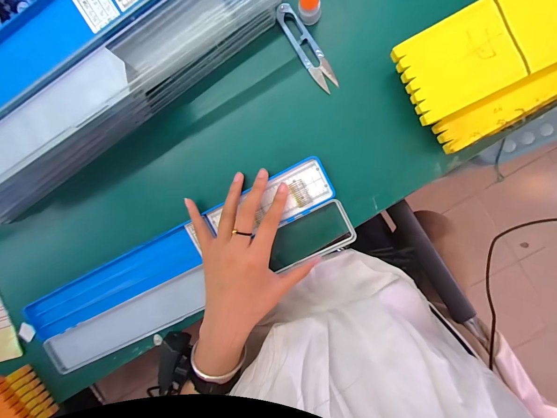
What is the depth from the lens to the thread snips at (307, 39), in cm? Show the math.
Opposite edges: (277, 9), (330, 92)
True span parallel to the image plane ≈ 10.7 cm
Apparent span = √((330 − 277)² + (92 − 9)²) = 98 px
Focal length ≈ 270 px
Depth = focal length × true span ÷ apparent span = 270 × 10.7 ÷ 98 = 29.5 cm
